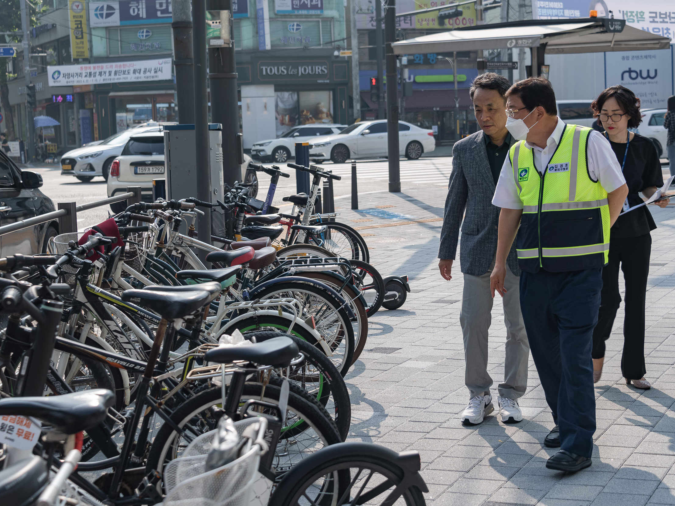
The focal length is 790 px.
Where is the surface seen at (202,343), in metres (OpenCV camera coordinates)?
(-0.60, 0.41, 3.54)

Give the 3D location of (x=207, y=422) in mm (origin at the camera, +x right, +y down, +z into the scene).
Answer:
(-473, 620, 2888)

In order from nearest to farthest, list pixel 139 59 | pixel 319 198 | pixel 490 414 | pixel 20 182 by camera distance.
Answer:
1. pixel 490 414
2. pixel 20 182
3. pixel 319 198
4. pixel 139 59

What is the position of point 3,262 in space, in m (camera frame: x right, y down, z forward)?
(-1.28, 0.04, 3.05)

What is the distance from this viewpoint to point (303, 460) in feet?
8.36

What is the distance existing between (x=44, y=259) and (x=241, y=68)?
3899 centimetres

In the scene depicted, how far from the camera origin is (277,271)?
16.6 ft

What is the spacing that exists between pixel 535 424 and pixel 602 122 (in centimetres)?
188

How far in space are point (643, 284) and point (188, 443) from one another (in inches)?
125

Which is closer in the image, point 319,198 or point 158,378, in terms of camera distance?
point 158,378

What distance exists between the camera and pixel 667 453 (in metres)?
3.84

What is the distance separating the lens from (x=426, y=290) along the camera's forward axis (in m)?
8.27

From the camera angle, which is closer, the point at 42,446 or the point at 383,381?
the point at 42,446

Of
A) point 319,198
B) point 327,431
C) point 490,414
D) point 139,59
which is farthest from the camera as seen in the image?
point 139,59

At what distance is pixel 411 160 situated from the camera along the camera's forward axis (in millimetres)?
28465

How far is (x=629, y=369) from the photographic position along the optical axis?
15.9 feet

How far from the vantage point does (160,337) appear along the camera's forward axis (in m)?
2.99

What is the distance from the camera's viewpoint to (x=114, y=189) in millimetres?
15477

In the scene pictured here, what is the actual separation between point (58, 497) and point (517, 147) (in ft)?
9.01

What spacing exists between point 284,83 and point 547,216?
39.0 metres

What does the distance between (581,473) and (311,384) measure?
4.38ft

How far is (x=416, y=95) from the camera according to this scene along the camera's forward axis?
43693 millimetres

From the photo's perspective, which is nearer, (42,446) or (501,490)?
(42,446)
